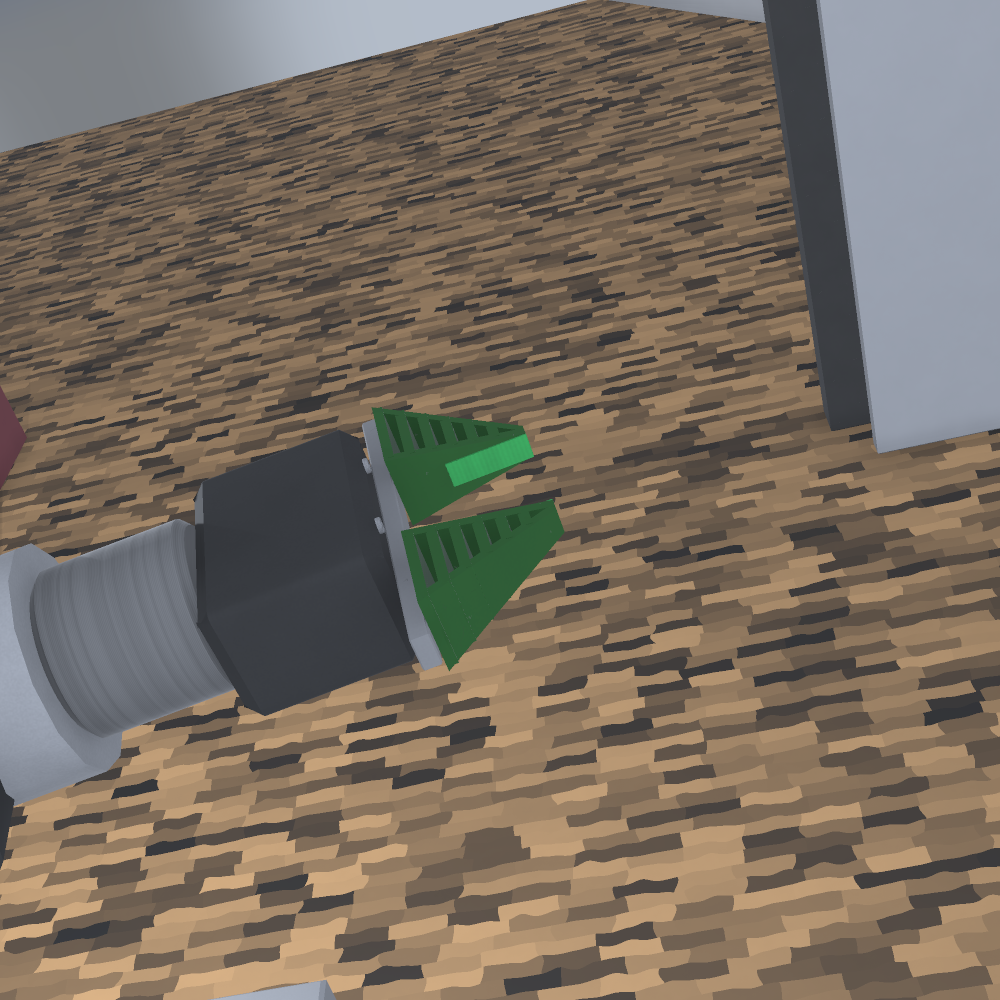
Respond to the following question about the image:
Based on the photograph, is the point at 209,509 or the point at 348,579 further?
the point at 209,509

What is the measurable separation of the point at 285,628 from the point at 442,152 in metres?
3.55

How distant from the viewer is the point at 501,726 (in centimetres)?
194.7

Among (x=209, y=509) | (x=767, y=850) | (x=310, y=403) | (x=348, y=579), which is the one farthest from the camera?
(x=310, y=403)

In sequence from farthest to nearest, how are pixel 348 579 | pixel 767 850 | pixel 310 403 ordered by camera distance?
1. pixel 310 403
2. pixel 767 850
3. pixel 348 579

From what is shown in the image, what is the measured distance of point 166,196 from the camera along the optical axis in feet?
13.47

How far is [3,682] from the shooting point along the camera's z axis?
1.357 feet

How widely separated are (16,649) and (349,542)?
0.331 feet

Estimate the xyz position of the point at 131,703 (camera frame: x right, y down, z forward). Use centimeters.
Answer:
(-11.0, 6.1, 43.1)

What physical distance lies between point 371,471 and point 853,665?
152.1cm

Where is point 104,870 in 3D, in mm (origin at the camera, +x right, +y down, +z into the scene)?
(-526, 493, 1913)

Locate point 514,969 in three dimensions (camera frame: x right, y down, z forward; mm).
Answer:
(16, 527, 1616)

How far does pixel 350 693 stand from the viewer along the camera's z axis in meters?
2.08

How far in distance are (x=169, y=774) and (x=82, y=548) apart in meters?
0.71

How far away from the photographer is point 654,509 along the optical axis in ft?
7.43

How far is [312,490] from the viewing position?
0.44 metres

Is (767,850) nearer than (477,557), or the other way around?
(477,557)

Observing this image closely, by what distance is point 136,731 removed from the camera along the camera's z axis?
2.14 m

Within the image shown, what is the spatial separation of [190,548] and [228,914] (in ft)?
4.80

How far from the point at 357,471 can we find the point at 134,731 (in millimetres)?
1799

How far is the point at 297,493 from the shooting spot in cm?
44.3

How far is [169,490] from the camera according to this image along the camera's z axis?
270.8 centimetres
